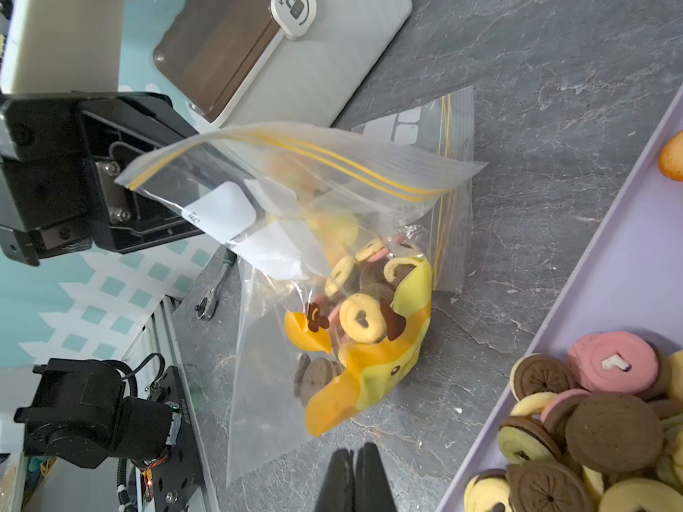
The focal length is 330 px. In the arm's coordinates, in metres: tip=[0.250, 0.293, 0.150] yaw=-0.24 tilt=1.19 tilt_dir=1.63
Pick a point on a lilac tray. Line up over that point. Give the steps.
Lilac tray: at (665, 255)
Where the gripper would land: (484, 505)
Gap right in the image ≈ 0.120 m
Gap up in the image ≈ 0.109 m
Image right, in the arm's axes = (cos(yaw), sin(yaw)) = (cos(-0.24), sin(-0.24)) = (0.971, -0.238)
Image up, in the arm's axes = (-sin(yaw), cos(yaw)) = (0.238, 0.971)
Move = gap right × image right + gap up × image up = 0.120 × (0.971, -0.238) + 0.109 × (0.238, 0.971) = (0.142, 0.077) m
Target = tip + move = (0.250, 0.293) + (0.142, 0.077) = (0.392, 0.370) m
Length of the move = √(0.142² + 0.077²) = 0.162 m
Lined up to begin with (within 0.02 m)? 0.162 ≥ 0.02, so no
